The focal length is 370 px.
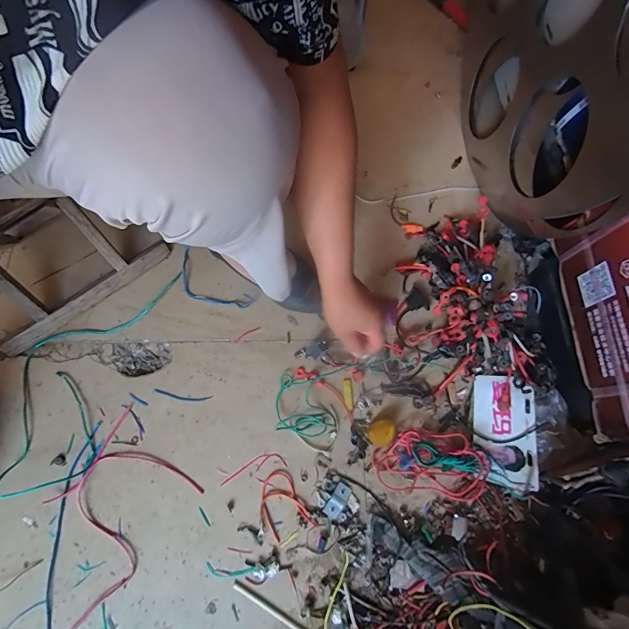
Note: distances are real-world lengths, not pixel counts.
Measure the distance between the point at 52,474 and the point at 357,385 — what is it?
459 millimetres

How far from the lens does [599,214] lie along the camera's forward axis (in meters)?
0.44

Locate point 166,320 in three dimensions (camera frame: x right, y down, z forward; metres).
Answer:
(-0.248, 0.009, 0.613)

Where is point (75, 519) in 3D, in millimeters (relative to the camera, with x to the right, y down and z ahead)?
(-331, 284, 508)

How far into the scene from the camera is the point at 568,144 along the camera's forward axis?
1.716 feet

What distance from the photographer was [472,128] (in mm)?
724

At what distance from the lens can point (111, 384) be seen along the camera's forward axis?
575mm

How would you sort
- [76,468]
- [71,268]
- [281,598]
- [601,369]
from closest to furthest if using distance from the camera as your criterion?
[601,369]
[281,598]
[76,468]
[71,268]

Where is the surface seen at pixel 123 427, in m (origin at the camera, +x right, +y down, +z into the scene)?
(-0.287, 0.170, 0.552)

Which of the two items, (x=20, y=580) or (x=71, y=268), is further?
(x=71, y=268)

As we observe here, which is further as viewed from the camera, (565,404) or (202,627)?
(565,404)

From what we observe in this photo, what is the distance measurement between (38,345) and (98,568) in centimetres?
34.5

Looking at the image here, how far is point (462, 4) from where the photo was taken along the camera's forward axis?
823 mm

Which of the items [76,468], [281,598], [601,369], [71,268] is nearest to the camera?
[601,369]

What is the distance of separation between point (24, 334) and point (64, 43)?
1.798ft

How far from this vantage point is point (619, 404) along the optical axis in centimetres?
40.6

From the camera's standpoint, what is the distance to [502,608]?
41.3 cm

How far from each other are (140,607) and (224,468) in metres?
0.19

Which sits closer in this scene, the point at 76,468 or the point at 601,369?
the point at 601,369

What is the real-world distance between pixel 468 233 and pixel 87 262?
2.163 feet

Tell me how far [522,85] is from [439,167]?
0.18 meters

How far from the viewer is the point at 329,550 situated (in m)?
0.50

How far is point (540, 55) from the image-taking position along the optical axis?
55.2 centimetres
